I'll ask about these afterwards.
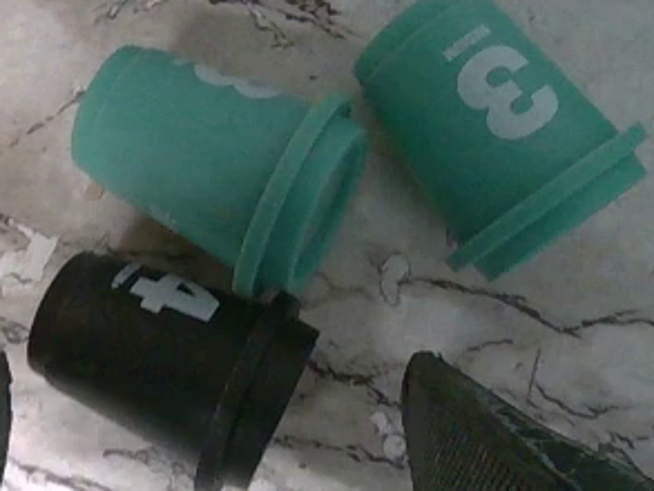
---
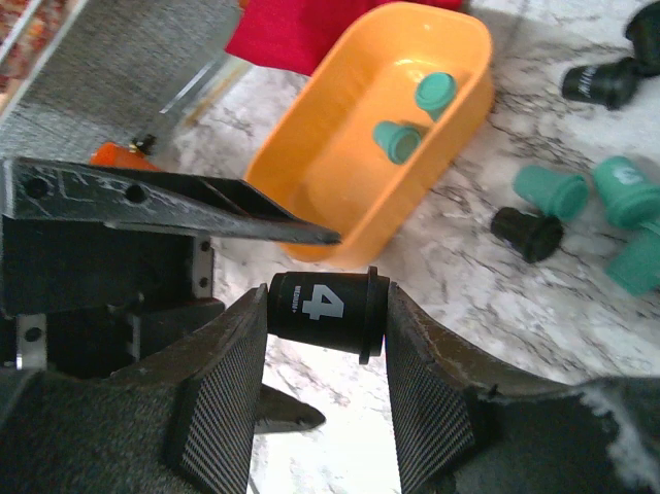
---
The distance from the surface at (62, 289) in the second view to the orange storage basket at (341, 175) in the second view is 30.3 centimetres.
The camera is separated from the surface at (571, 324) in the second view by 27.1 centimetres.
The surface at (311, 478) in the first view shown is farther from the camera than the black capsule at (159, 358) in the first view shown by 3.2 centimetres.
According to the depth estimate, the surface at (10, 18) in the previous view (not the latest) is 16.0 centimetres from the camera.
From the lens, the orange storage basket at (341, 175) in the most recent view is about 42.5 centimetres away.
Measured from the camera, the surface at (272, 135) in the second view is 40.6 centimetres away.
